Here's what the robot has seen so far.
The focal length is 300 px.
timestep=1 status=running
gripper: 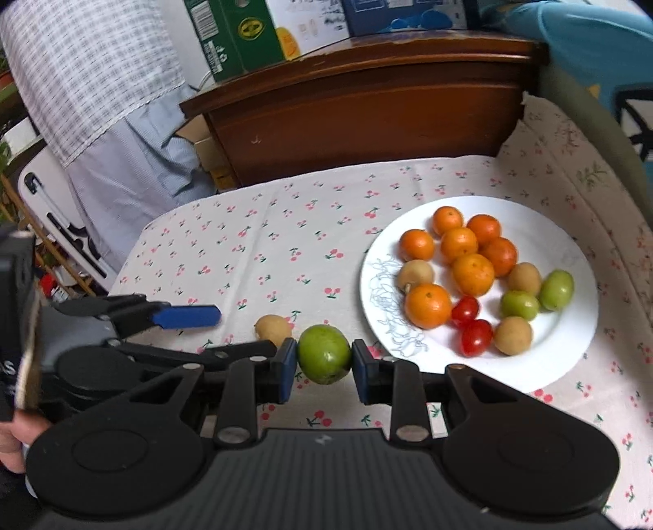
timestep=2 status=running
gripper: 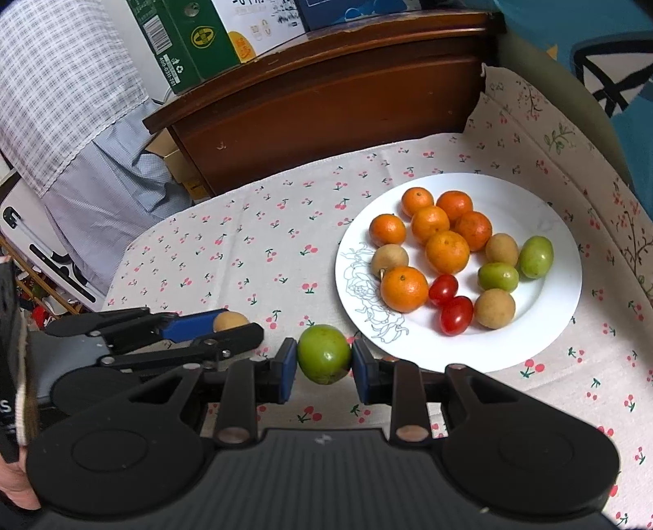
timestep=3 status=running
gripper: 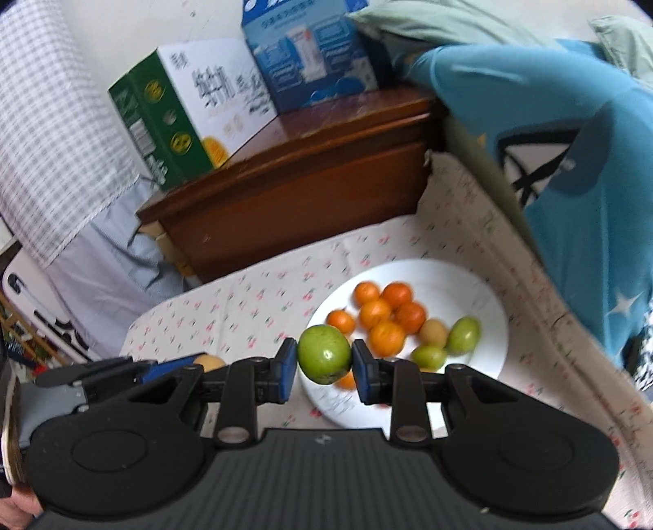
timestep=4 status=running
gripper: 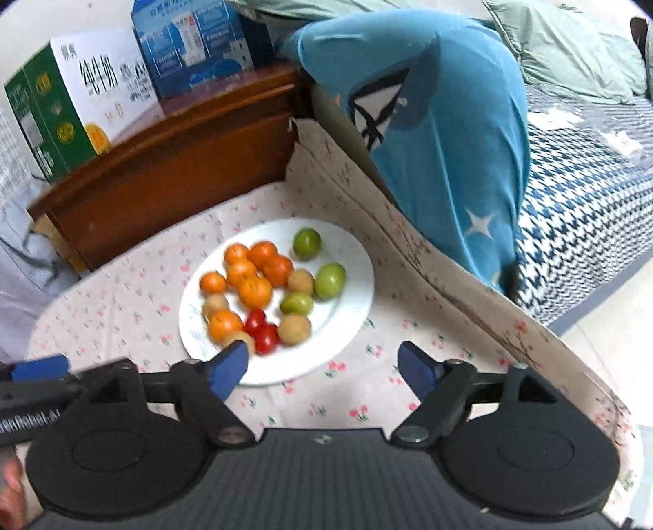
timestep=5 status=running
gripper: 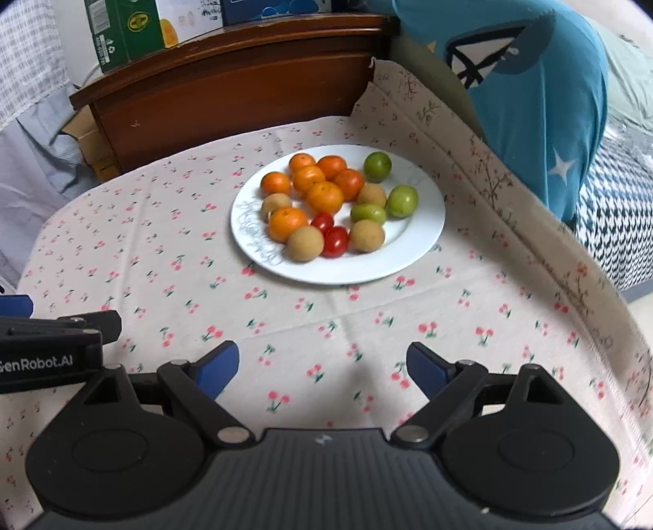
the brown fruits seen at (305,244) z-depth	229 millimeters
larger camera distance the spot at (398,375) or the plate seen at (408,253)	The plate seen at (408,253)
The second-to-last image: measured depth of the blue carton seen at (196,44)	422 millimeters
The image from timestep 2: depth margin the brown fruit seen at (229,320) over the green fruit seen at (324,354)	76 millimeters
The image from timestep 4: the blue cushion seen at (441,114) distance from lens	142 millimeters
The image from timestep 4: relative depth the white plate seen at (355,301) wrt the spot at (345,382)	38 millimeters
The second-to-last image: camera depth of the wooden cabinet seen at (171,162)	377 millimeters
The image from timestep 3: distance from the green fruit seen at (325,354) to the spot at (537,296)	189 millimeters
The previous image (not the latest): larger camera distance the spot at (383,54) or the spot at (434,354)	The spot at (434,354)
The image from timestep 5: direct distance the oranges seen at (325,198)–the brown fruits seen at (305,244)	59 millimeters
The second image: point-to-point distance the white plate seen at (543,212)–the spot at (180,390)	288 millimeters
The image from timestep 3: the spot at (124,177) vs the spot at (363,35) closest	The spot at (363,35)
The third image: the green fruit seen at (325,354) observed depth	132 millimeters
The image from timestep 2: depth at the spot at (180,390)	71 millimeters
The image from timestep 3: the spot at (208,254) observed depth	499 millimeters
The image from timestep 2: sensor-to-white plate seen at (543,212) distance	214 millimeters
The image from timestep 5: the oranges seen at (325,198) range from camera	264 millimeters
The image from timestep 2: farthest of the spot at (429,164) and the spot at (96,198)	The spot at (96,198)
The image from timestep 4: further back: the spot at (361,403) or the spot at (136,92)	The spot at (136,92)
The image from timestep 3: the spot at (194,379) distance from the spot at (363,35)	582 millimeters
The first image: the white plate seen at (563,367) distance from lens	148 millimeters
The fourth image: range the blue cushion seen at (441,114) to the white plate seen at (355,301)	176 millimeters
